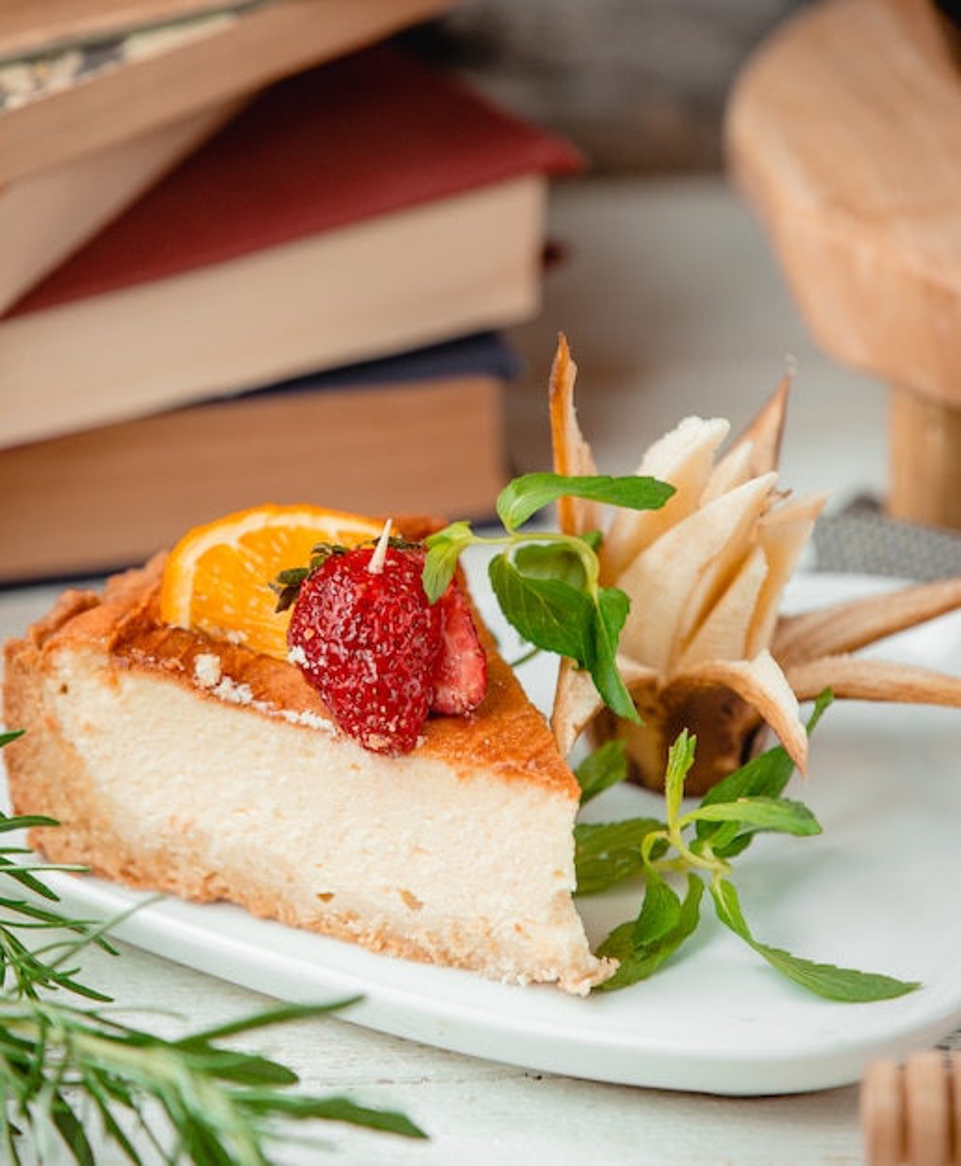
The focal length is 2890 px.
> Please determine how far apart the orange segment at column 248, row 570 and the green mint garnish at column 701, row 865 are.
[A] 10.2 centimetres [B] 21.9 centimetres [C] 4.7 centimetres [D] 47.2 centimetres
A
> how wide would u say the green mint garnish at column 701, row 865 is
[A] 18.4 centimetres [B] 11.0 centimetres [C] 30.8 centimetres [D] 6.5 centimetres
D
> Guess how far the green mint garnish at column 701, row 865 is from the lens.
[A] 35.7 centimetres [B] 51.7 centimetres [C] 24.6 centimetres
B
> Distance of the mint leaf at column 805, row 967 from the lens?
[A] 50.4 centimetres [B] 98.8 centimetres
A
